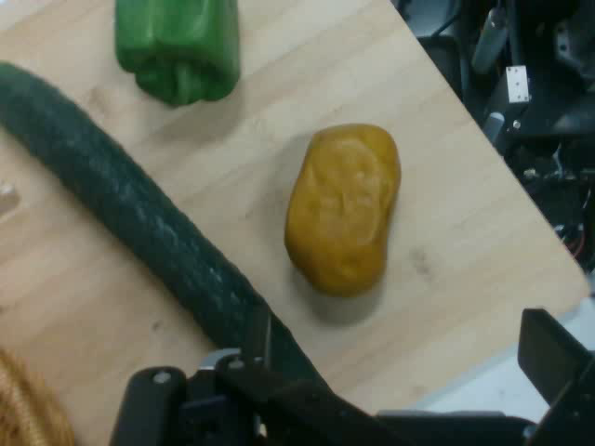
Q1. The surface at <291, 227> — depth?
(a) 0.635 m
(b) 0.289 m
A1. b

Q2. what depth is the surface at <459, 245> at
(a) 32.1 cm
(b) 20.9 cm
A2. a

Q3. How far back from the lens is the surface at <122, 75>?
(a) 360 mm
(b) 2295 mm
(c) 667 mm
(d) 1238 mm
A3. a

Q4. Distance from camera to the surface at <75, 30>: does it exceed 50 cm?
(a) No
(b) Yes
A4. a

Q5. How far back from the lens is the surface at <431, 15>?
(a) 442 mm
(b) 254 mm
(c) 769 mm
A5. c

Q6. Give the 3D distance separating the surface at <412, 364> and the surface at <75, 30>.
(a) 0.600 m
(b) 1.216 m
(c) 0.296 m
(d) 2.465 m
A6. c

